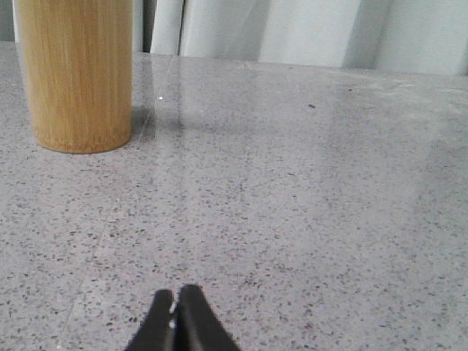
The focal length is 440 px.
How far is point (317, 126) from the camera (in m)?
0.423
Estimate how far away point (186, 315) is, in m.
0.096
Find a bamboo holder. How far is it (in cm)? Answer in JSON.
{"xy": [73, 69], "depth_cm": 30.7}
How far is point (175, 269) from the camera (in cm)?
22.8
